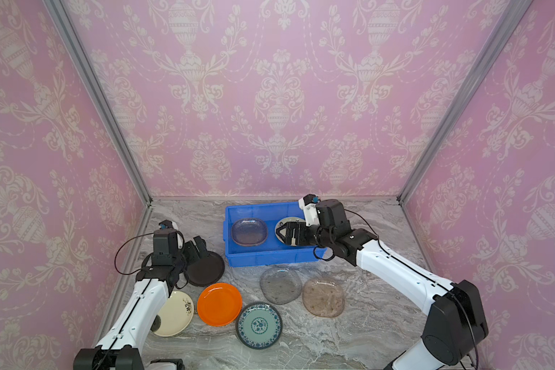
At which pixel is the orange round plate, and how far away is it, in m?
(219, 304), 0.906 m
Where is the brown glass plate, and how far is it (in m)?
(322, 297), 0.931 m
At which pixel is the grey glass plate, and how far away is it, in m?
(280, 285), 0.957 m
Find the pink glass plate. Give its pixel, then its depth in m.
(247, 232), 1.091 m
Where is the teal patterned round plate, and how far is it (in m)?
(259, 325), 0.866 m
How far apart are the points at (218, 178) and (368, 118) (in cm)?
64.7
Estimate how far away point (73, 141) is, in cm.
79.5
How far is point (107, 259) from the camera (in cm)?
97.0
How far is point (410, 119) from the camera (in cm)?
97.2
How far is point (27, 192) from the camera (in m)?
0.643
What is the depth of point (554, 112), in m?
0.628
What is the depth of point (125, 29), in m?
0.764
